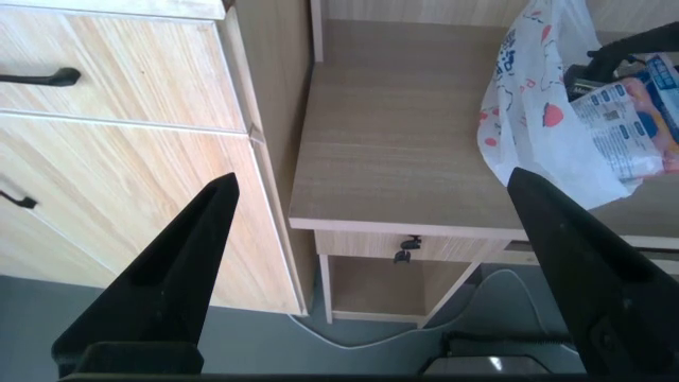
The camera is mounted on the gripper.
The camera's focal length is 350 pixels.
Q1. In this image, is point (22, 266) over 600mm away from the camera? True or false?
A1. true

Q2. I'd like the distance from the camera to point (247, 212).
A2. 537mm

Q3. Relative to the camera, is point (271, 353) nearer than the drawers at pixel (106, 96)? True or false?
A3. false

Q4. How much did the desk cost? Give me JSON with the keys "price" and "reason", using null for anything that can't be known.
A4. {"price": null, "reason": "a photo can't show what the desk cost"}

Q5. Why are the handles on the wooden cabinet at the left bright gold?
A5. They aren't gold; they're black.

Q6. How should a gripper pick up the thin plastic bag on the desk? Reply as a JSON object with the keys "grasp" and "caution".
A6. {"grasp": "pinch a gathered fold of the plastic and lift slowly", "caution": "the thin plastic may tear or snag, and anything inside could shift"}

